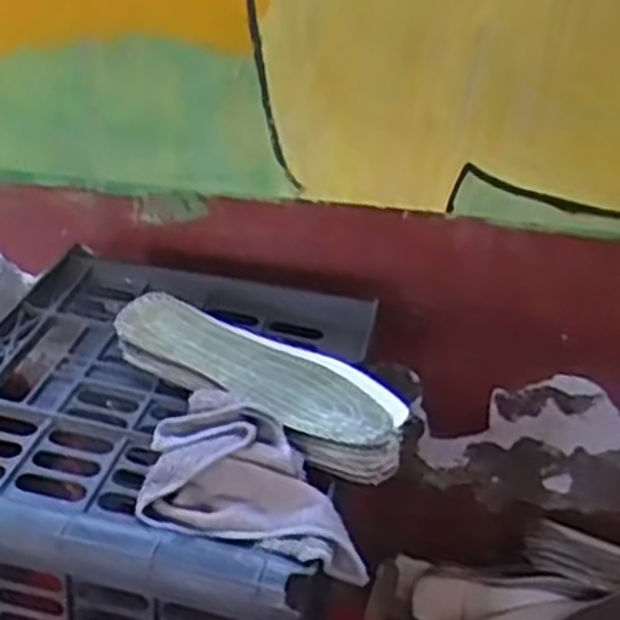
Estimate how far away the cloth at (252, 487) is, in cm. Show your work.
Edge pixels: (135, 503), (366, 571)
True size ≈ 14.0 cm
Size in the image = √((366 − 135)² + (571 − 503)²) = 241 px
Focal length ≈ 870 px
Distance from the camera = focal length × true size / size in the image = 870 × 14.0 / 241 = 50.5 cm
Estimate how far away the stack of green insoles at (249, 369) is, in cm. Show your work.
Edge pixels: (125, 306), (400, 460)
True size ≈ 21.7 cm
Size in the image = √((400 − 125)² + (460 − 306)²) = 315 px
Distance from the camera = focal length × true size / size in the image = 870 × 21.7 / 315 = 59.9 cm
